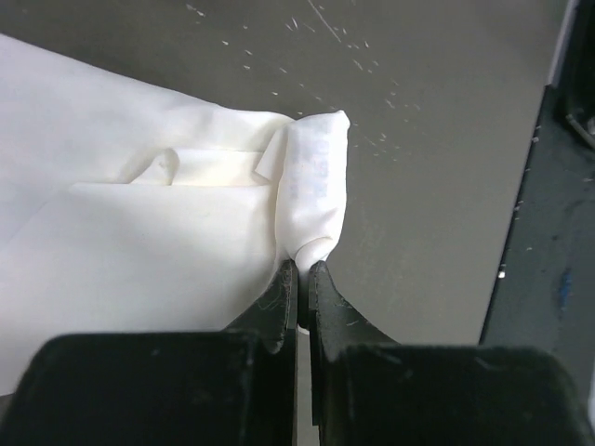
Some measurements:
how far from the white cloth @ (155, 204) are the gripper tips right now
Approximately 2.5 inches
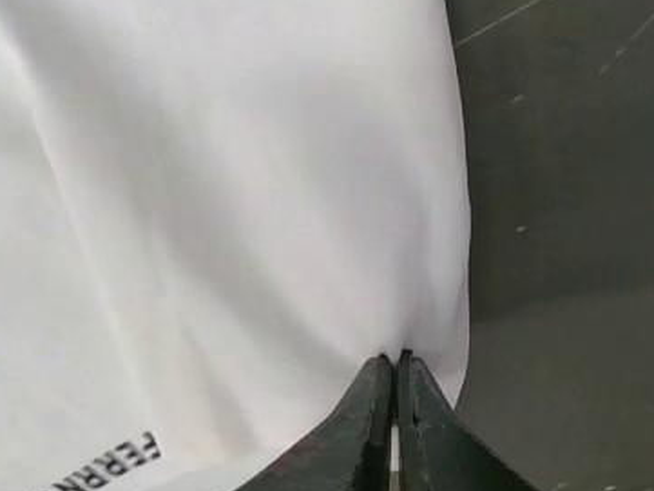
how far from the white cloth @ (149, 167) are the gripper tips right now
Approximately 2.6 inches
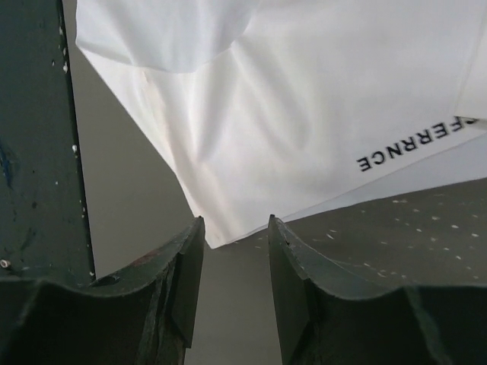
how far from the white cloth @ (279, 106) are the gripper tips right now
Approximately 2.9 inches
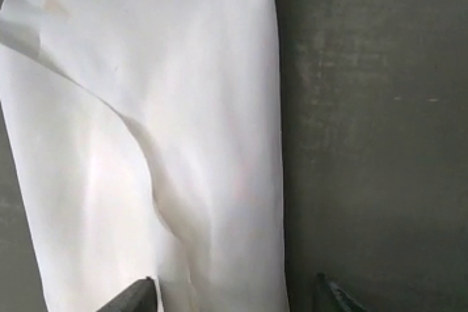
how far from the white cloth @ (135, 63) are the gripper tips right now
Approximately 2.8 inches
